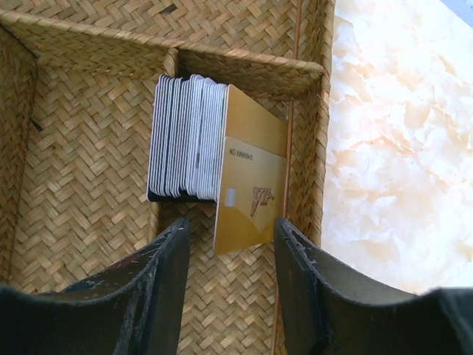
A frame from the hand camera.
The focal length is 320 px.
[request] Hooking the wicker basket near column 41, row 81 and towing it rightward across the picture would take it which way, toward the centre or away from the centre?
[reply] toward the centre
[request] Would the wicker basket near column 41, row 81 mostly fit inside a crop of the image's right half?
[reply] no
